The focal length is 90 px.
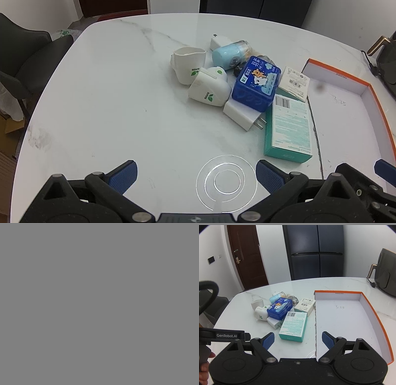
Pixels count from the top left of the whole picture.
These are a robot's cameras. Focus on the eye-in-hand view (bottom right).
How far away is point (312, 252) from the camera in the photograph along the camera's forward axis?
1084 millimetres

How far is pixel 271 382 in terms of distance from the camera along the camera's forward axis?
0.121 ft

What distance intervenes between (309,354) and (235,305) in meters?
0.498

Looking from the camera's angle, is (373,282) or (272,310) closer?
(272,310)

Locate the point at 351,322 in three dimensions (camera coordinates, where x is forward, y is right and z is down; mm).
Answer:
(288, 188, 37)

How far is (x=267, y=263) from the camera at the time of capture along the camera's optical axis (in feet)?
3.615

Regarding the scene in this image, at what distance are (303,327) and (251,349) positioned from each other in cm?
19.8

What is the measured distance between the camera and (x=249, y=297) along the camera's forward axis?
0.509 metres

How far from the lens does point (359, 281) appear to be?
52.7cm

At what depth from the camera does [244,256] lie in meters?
1.645

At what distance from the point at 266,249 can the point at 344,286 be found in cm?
108.1

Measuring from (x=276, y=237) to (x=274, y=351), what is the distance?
1.255 m

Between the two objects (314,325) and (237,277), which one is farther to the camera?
(237,277)

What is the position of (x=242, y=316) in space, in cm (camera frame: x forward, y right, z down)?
(38.3, -26.5, 2.3)

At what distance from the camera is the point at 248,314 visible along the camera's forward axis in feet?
1.274

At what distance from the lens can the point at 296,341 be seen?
26.7 centimetres

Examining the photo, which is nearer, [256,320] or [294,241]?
[256,320]

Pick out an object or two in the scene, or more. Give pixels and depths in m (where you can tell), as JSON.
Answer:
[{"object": "dark air fryer", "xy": [385, 271]}, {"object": "teal box", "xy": [294, 326], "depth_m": 0.273}, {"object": "white printed box", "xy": [305, 304], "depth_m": 0.350}, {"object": "blue tin", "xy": [279, 307], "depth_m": 0.307}, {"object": "brown door", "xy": [247, 256], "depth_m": 1.676}, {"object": "white charger", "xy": [274, 323], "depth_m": 0.298}]
